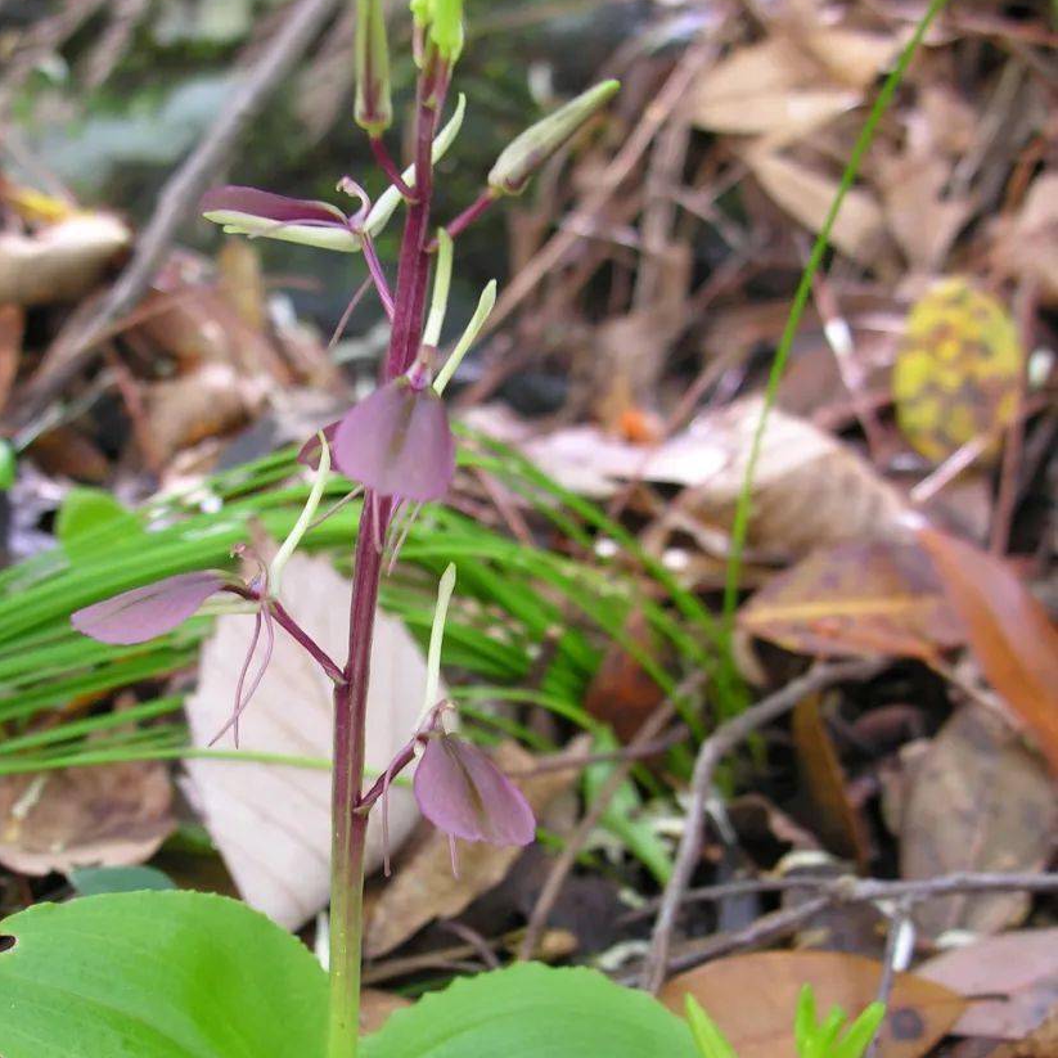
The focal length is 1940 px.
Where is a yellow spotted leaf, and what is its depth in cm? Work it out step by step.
Position in the image: (957, 369)
Edge pixels: (942, 460), (968, 283)
Span in the image = sqrt((968 - 942)^2 + (460 - 283)^2) = 179 px
True span ≈ 4.5 cm
Depth = focal length * true span / span in the image = 1940 * 4.5 / 179 = 48.8 cm
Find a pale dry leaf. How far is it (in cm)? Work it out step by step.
Position in the image: (302, 728)
Edge pixels: (269, 917), (332, 566)
Span in the image = sqrt((332 - 269)^2 + (917 - 566)^2) = 357 px
True span ≈ 7.0 cm
Depth = focal length * true span / span in the image = 1940 * 7.0 / 357 = 38.0 cm
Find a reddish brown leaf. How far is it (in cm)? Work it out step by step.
Position in the image: (774, 1005)
Edge pixels: (660, 998), (955, 1017)
Span in the image = sqrt((955 - 660)^2 + (1017 - 998)^2) = 296 px
True span ≈ 5.5 cm
Depth = focal length * true span / span in the image = 1940 * 5.5 / 296 = 36.0 cm
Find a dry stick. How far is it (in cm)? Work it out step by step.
Position in the image: (707, 780)
Edge pixels: (644, 984), (818, 662)
Span in the image = sqrt((818 - 644)^2 + (984 - 662)^2) = 366 px
True span ≈ 7.5 cm
Depth = focal length * true span / span in the image = 1940 * 7.5 / 366 = 39.8 cm
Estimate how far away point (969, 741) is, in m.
0.425
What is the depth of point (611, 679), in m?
0.431
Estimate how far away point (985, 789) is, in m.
0.415
